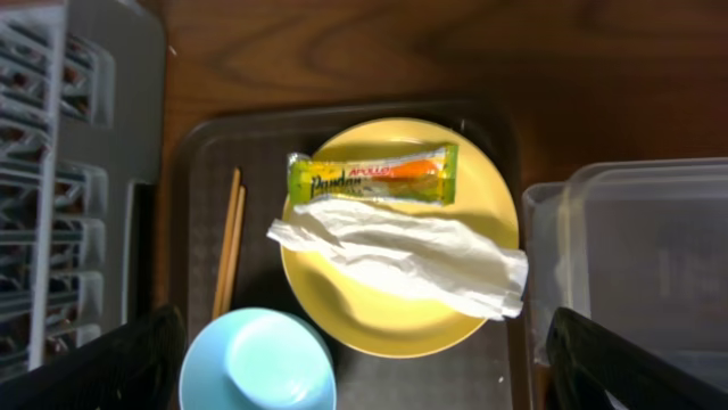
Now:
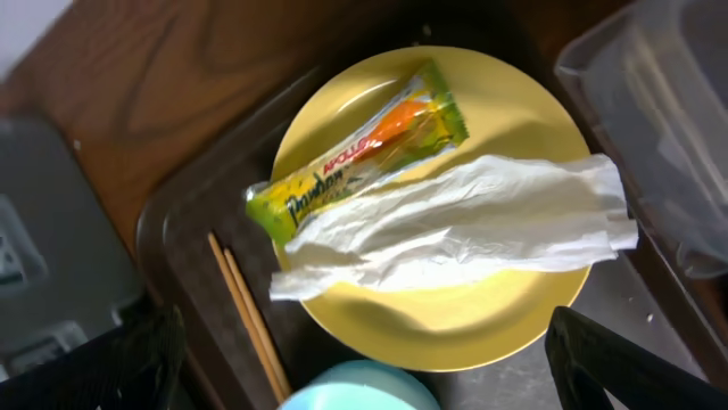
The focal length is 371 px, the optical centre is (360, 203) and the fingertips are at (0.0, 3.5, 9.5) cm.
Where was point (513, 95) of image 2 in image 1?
[492, 194]
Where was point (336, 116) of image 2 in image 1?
[375, 143]
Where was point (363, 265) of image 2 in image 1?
[339, 249]
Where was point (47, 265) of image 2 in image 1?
[112, 122]
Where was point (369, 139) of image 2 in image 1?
[390, 170]
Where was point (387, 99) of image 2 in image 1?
[415, 152]
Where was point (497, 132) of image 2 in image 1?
[470, 211]
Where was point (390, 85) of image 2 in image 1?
[422, 145]
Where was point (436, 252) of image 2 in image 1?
[394, 264]
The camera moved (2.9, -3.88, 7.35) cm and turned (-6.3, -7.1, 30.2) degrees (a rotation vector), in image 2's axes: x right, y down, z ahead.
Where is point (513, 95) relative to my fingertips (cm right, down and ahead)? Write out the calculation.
Same point in image 1: (492, 194)
Lens distortion: small
Without the rotation = (492, 194) rotated by (6.3, 7.1, -30.2) degrees = (512, 71)
Parallax in y = 71 - 95 = -24 px
Pixels from centre = 71 - 203 = -132 px
Depth = (focal length * move down - pixels from centre * move ahead) / parallax = (371 * (-3.88) - (-132) * 7.35) / (-24) = (-1439.48 - (-970.2)) / (-24) = -469.28 / (-24) = 19.6 cm
Right of the camera = (x - centre x) * depth / focal length = (513 - 360) * 19.6 / 371 = 8.1 cm
Down from the camera = (y - centre y) * depth / focal length = (95 - 203) * 19.6 / 371 = -5.7 cm
From the fingertips = (right, down, depth) - fingertips = (8.1, -5.7, 19.6) - (0.0, 3.5, 9.5) = (8.1, -9.2, 10.1) cm
Would closing now pinch that exact spot? no
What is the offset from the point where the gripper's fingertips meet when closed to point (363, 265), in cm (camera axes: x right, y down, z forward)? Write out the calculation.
Same point in image 1: (339, 249)
Lens distortion: small
Without the rotation = (339, 249) rotated by (6.3, 7.1, -30.2) degrees = (398, 202)
Parallax in y = 202 - 265 = -63 px
Pixels from centre = 202 - 203 = -1 px
Depth = (focal length * move down - pixels from centre * move ahead) / parallax = (371 * (-3.88) - (-1) * 7.35) / (-63) = (-1439.48 - (-7.35)) / (-63) = -1432.13 / (-63) = 22.7 cm
Right of the camera = (x - centre x) * depth / focal length = (363 - 360) * 22.7 / 371 = 0.2 cm
Down from the camera = (y - centre y) * depth / focal length = (265 - 203) * 22.7 / 371 = 3.8 cm
From the fingertips = (right, down, depth) - fingertips = (0.2, 3.8, 22.7) - (0.0, 3.5, 9.5) = (0.2, 0.3, 13.2) cm
Would closing now pinch that exact spot? no
